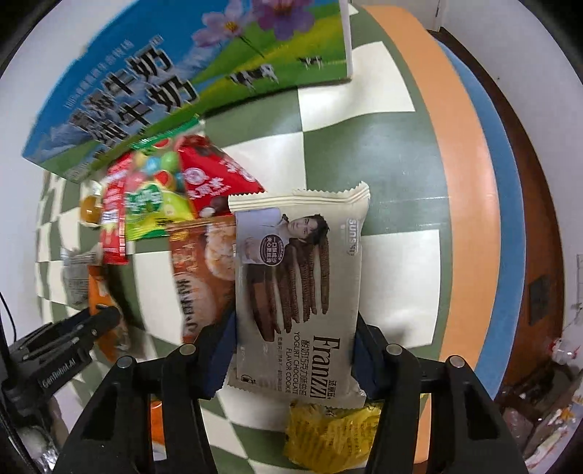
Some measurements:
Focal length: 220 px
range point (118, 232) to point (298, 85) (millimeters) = 193
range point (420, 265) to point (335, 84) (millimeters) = 121
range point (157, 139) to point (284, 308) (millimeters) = 172
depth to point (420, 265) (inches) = 4.0
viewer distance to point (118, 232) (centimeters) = 16.3
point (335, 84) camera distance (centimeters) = 11.6
